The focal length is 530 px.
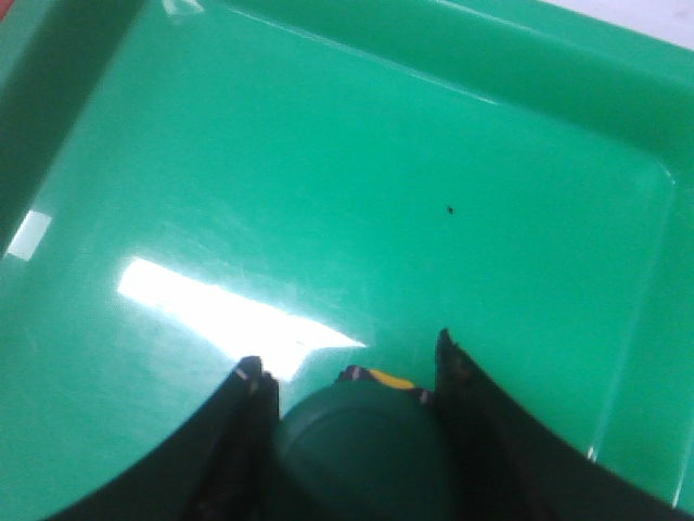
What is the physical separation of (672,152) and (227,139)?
6.54 inches

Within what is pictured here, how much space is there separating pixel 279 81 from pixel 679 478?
0.192 m

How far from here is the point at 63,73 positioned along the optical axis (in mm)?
200

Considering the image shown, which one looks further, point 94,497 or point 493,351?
point 493,351

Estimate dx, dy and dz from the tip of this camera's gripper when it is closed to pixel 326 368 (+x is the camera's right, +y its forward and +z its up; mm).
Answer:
(-9, 74, -11)

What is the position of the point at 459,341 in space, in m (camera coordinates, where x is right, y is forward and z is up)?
(0.041, 0.192, -0.034)

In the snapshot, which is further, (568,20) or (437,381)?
(568,20)

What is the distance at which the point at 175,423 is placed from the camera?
0.611ft

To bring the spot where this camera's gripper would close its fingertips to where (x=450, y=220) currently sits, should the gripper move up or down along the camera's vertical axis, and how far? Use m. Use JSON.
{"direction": "up", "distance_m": 0.042}

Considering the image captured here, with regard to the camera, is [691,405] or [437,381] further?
[691,405]

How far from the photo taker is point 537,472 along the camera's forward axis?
7.0 cm

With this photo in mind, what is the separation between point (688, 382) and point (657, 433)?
18 millimetres

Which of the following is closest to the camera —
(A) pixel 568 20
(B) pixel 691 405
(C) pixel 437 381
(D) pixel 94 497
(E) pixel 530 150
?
(D) pixel 94 497

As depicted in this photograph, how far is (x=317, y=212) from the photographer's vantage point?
0.669ft

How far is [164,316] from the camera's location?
195 millimetres

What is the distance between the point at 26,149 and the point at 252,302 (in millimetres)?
99

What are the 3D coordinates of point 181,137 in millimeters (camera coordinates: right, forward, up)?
(-64, 211, 43)

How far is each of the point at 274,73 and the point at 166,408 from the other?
135mm

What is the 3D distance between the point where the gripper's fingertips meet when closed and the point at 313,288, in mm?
83

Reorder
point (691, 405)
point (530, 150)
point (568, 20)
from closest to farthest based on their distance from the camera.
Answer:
point (691, 405) → point (568, 20) → point (530, 150)

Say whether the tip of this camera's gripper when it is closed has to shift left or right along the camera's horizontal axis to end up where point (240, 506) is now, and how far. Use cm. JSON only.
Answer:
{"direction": "left", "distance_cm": 2.0}

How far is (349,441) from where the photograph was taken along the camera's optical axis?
0.095 meters

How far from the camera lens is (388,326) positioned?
0.193 meters

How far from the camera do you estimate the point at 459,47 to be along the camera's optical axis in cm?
19.9

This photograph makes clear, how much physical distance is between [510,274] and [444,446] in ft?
0.365

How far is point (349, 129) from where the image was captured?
21.1 centimetres

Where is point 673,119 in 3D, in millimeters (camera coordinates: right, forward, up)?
(115, 188, 45)
